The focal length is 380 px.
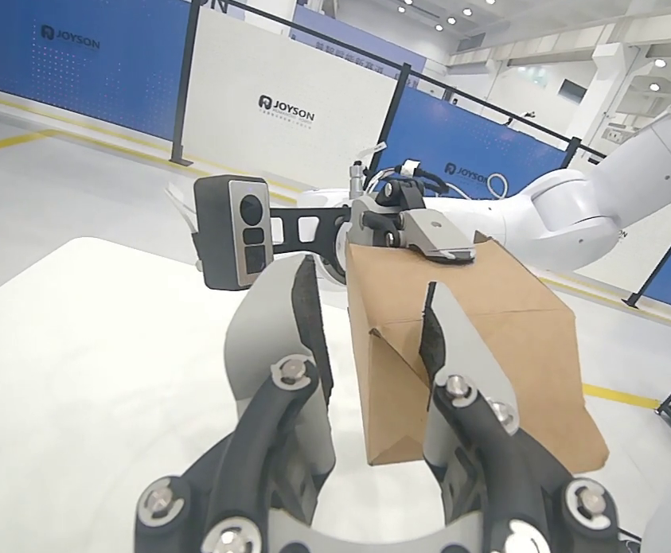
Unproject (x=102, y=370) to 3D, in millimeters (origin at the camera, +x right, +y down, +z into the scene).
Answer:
(-246, 99, 418)

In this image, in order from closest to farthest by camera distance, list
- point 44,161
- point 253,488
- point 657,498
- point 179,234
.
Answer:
1. point 253,488
2. point 657,498
3. point 179,234
4. point 44,161

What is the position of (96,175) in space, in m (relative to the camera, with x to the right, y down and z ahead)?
(-1.402, -0.594, 2.375)

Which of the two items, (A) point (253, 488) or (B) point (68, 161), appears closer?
(A) point (253, 488)

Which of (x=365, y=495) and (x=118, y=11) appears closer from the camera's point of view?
(x=365, y=495)

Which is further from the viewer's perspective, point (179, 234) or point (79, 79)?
point (79, 79)

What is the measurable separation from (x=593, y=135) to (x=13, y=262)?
523.7 cm

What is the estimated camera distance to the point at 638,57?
417.5cm

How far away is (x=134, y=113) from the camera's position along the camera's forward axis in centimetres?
288.9

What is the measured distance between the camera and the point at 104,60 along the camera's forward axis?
2725 millimetres

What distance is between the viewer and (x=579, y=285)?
344.8 cm

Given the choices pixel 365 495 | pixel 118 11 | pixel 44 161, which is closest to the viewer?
pixel 365 495

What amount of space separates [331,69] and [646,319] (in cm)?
343.6

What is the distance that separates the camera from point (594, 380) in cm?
194.8

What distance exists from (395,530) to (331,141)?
9.255 ft

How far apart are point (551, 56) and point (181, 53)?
4946 millimetres

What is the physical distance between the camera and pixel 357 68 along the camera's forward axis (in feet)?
8.697

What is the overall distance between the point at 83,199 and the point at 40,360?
2000 millimetres

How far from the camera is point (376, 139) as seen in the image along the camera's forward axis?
2854 mm

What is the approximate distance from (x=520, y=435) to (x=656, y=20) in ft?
19.956

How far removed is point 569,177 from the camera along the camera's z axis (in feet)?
1.372

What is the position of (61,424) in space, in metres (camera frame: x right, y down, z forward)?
(-0.247, 0.133, 0.351)

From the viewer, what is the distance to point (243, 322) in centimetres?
10.3
